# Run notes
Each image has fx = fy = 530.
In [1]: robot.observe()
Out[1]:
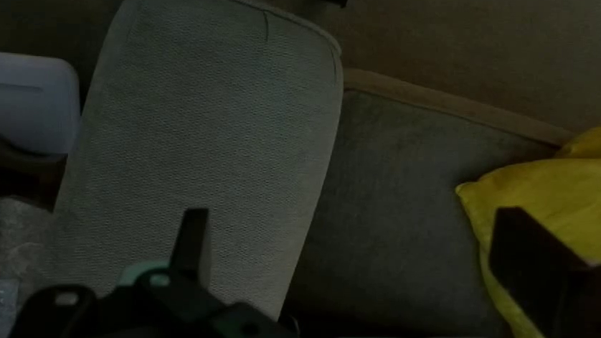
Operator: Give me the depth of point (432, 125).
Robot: 82.4 cm
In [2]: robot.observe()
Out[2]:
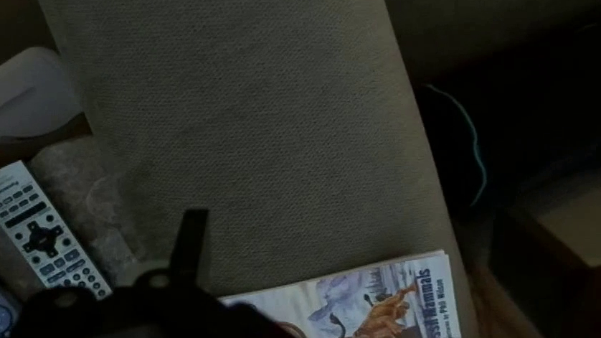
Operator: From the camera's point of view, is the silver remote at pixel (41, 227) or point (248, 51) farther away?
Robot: the silver remote at pixel (41, 227)
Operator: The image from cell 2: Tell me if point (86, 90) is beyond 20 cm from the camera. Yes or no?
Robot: yes
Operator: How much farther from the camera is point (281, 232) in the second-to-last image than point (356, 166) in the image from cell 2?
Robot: 14.3 cm
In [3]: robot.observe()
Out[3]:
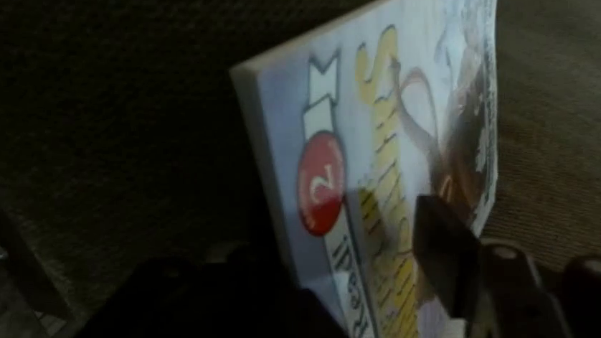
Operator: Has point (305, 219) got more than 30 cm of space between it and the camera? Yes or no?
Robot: no
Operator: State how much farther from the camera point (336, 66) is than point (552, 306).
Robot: 2.0 cm
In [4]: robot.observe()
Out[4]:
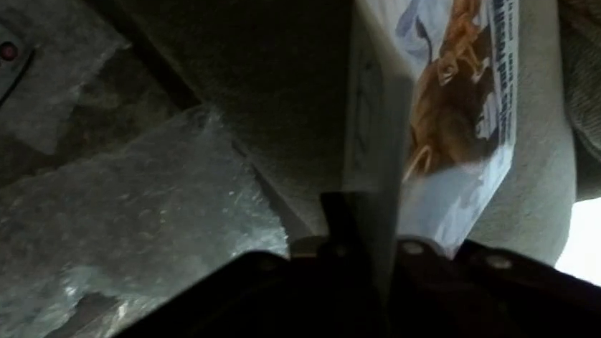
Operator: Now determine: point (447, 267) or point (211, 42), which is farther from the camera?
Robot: point (211, 42)
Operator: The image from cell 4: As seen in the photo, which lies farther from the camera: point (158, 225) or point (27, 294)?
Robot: point (158, 225)
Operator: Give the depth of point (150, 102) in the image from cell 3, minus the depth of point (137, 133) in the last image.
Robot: -15.3 cm
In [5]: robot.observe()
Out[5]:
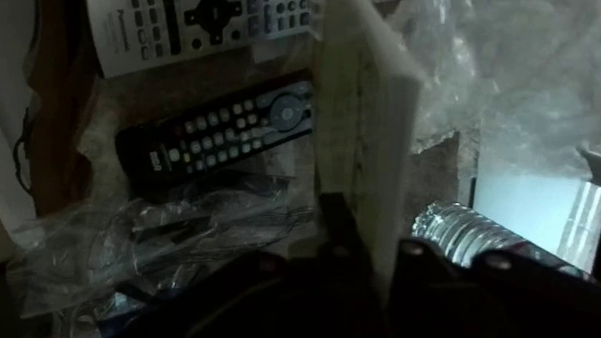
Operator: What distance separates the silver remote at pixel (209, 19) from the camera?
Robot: 31.4 cm
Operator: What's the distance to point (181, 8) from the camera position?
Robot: 30.4 cm
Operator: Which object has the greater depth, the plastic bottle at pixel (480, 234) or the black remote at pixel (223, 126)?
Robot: the plastic bottle
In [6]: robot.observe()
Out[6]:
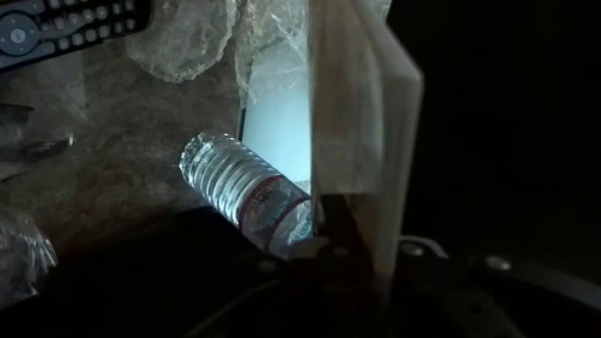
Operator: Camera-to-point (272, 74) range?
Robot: 50.8 cm
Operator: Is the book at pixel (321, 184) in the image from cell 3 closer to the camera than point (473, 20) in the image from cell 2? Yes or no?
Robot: yes
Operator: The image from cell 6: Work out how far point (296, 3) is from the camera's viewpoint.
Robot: 46.1 cm
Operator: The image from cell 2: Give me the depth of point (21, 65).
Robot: 82.2 cm
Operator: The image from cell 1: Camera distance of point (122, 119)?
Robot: 48.5 cm
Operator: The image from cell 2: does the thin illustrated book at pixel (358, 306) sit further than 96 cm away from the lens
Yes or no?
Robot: no
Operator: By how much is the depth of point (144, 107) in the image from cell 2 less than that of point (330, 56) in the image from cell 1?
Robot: 12.8 cm
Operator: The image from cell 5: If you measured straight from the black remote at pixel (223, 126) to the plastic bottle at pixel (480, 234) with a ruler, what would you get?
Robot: 26.7 cm
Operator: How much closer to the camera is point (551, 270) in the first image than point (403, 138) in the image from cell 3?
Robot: 3.3 cm
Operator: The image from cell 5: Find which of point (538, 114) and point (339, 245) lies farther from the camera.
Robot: point (538, 114)
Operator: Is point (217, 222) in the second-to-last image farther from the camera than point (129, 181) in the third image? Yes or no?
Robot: yes
